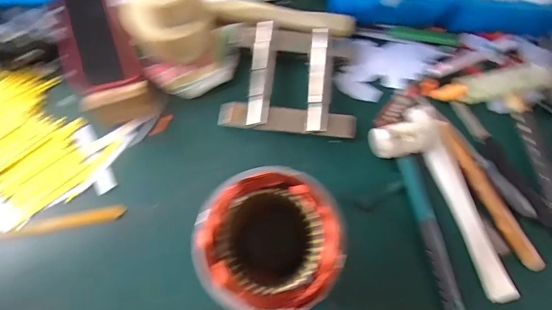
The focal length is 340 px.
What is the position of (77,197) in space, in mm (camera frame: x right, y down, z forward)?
(-292, 62, 496)

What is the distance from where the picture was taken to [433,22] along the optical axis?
1.897ft

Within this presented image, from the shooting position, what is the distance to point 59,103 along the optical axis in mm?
534

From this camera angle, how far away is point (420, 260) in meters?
0.487

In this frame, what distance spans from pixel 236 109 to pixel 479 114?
40.5cm

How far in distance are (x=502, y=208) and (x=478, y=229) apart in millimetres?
50

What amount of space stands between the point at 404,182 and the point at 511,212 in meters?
0.163

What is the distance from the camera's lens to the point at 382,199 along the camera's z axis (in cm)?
51.7

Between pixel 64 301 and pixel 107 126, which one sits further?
pixel 107 126

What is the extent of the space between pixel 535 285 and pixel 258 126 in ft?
1.511

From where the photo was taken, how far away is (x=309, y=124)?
50.6cm

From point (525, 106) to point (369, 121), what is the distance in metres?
0.260

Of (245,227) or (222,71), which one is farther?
(222,71)

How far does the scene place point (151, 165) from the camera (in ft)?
1.675

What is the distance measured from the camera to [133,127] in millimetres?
532

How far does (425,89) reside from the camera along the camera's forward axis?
0.561 m

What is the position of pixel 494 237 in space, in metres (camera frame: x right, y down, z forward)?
(0.325, 0.124, 0.501)

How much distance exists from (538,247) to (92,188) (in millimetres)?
664

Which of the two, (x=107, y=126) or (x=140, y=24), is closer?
(x=140, y=24)

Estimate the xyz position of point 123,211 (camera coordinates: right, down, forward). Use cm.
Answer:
(-22.5, 8.4, 49.8)

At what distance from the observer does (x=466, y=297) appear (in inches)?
18.65
